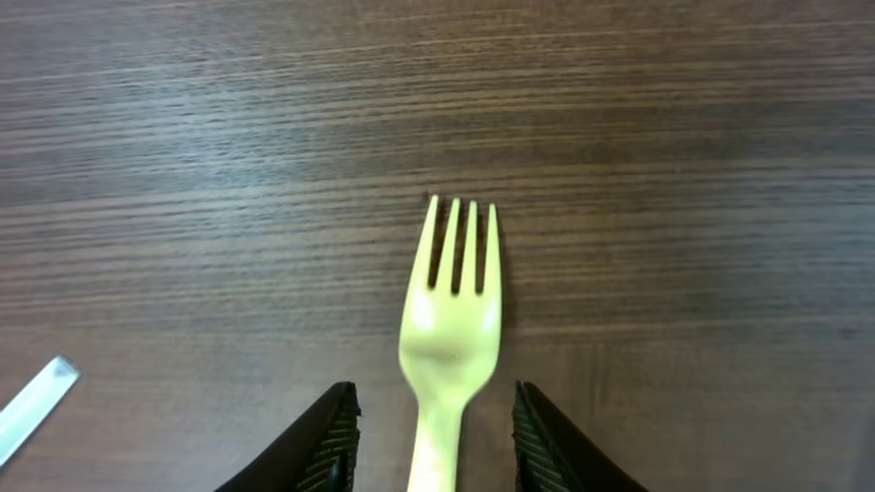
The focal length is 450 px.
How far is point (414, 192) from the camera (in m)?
0.12
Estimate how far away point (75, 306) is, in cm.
13.0
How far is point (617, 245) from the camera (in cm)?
12.1
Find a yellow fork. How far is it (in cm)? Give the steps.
Position in the image: (451, 321)
Edge pixels: (399, 341), (498, 350)
Size in the image = sqrt((498 - 399)^2 + (350 - 341)^2) = 99 px
Real size: about 2.7 cm
Distance = focal length * real size / size in the image = 450 * 2.7 / 99 = 12.3 cm
